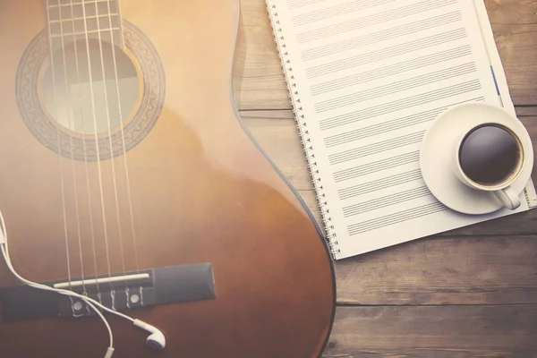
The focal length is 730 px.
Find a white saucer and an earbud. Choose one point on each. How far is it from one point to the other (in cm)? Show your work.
White saucer: at (444, 152), depth ~ 80.2 cm
Earbud: at (153, 336), depth ~ 68.2 cm
Difference across the image ~ 35.0 cm
Depth difference = 80.2 - 68.2 = 12.0 cm
Straight-line distance = sqrt(difference across the image**2 + depth difference**2) = sqrt(35.0**2 + 12.0**2) = 37.0 cm
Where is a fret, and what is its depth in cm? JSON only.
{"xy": [84, 24], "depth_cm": 70.0}
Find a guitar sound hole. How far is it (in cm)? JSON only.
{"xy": [89, 87], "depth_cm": 71.4}
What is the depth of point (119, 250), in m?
0.695
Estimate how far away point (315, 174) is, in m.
0.815
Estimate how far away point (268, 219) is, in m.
0.708
